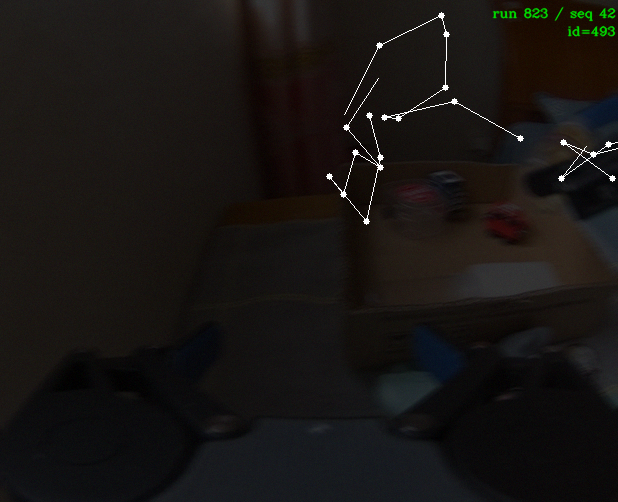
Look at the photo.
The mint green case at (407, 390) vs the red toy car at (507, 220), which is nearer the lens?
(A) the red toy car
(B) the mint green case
(B) the mint green case
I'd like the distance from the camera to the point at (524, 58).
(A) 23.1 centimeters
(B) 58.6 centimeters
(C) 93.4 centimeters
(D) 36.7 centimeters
(C) 93.4 centimeters
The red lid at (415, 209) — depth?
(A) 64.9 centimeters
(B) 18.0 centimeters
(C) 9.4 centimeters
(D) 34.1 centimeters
(D) 34.1 centimeters
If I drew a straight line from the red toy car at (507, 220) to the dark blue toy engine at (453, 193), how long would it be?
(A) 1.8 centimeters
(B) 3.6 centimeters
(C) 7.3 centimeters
(C) 7.3 centimeters
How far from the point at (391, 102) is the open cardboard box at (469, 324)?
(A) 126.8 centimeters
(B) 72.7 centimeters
(A) 126.8 centimeters
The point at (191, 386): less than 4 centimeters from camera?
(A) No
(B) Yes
(A) No
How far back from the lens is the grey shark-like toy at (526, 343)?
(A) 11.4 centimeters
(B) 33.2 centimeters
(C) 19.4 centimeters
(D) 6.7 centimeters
(C) 19.4 centimeters
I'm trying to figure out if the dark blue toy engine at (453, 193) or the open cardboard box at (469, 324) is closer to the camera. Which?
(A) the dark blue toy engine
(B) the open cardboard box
(B) the open cardboard box
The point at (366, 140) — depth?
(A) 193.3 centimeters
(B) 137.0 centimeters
(B) 137.0 centimeters
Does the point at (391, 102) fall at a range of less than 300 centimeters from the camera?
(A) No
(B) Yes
(B) Yes
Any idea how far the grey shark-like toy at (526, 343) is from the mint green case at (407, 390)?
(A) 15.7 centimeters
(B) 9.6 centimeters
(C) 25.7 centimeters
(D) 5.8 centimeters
(B) 9.6 centimeters
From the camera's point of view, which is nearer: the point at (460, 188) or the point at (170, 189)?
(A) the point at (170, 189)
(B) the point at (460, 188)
(A) the point at (170, 189)
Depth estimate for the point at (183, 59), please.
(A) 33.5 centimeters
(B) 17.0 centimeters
(A) 33.5 centimeters
